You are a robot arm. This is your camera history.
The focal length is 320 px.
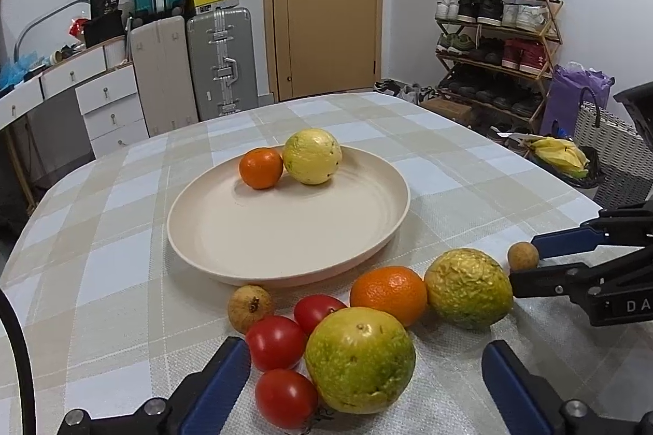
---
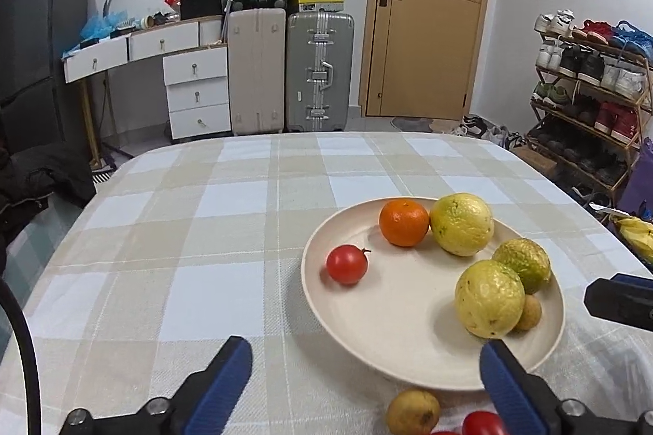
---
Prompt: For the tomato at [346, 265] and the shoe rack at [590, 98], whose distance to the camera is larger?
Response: The shoe rack

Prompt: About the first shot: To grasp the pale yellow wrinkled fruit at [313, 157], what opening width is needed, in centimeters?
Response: 6.3 cm

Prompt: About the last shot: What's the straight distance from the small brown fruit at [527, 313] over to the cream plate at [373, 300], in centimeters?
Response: 13.0 cm

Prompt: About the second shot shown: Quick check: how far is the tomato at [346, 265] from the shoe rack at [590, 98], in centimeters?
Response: 211.7 cm

